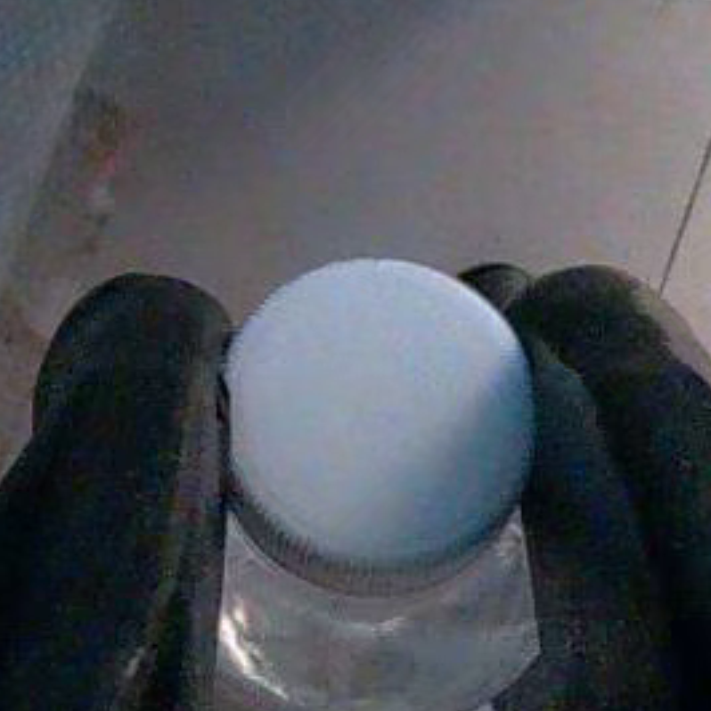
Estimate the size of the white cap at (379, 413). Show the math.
Real size ≈ 2.6 cm
Opposite edges: (379, 260), (379, 586)
Size in the image = 586 − 260 = 326 px
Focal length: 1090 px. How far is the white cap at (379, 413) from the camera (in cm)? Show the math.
Depth = focal length × real size / size in the image = 1090 × 2.6 / 326 = 8.7 cm
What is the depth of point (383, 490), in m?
0.084
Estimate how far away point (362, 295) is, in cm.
9.1
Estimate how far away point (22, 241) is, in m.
0.621
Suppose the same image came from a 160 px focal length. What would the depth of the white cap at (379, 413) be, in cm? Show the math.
Depth = focal length × real size / size in the image = 160 × 2.6 / 326 = 1.3 cm
